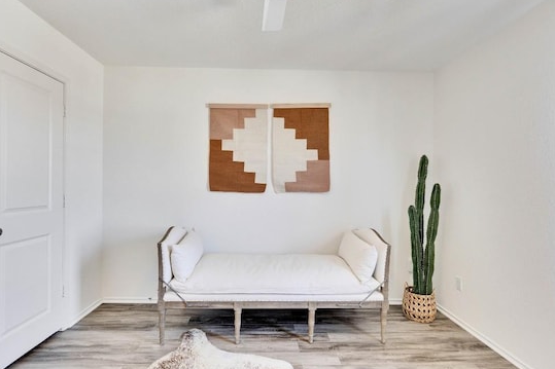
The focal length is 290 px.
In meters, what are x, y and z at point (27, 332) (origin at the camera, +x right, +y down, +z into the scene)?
(-1.72, 1.02, 1.90)

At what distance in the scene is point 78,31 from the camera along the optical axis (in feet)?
7.12

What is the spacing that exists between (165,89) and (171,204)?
1144 millimetres

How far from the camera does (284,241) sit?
9.48 feet

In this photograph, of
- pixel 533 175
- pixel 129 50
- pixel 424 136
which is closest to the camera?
pixel 533 175

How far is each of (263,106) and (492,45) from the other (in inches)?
74.8

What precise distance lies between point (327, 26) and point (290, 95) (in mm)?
887

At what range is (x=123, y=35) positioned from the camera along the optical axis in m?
2.22

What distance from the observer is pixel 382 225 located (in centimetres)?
294

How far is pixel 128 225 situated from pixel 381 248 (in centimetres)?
236

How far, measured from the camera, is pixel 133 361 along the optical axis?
188 centimetres

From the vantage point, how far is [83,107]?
2513 mm

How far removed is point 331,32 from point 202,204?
1.89 metres

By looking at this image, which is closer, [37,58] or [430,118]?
[37,58]

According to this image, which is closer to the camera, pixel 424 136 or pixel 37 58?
pixel 37 58

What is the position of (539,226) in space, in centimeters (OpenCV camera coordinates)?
(161, 26, 182)

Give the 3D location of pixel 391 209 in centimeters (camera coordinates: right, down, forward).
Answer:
(115, 25, 294)

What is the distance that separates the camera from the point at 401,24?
2.07m

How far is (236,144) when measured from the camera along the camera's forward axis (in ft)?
9.39

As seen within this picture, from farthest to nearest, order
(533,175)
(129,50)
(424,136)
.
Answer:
1. (424,136)
2. (129,50)
3. (533,175)

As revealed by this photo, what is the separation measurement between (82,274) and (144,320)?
693 millimetres

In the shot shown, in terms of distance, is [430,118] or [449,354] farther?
[430,118]

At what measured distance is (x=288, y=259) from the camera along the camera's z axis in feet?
8.31
